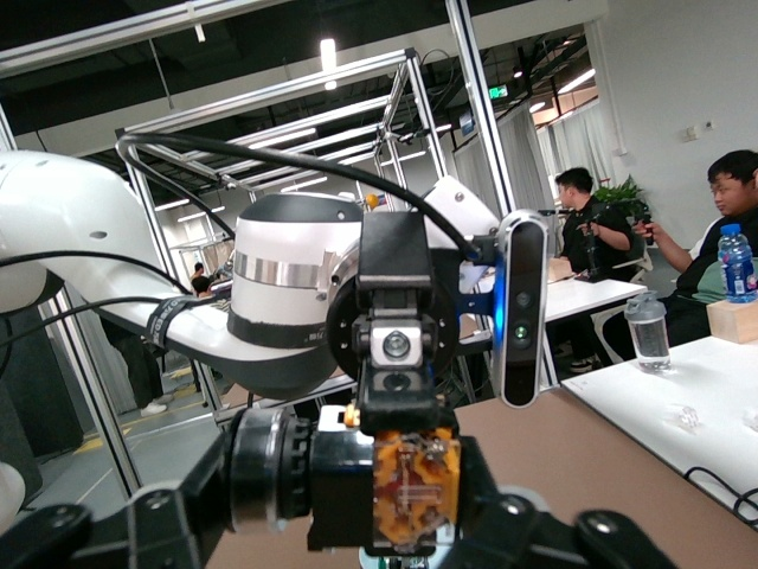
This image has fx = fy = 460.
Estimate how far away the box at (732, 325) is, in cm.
126.5
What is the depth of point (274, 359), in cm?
32.0
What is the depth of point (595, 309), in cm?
196.1
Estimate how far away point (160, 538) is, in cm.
9.8
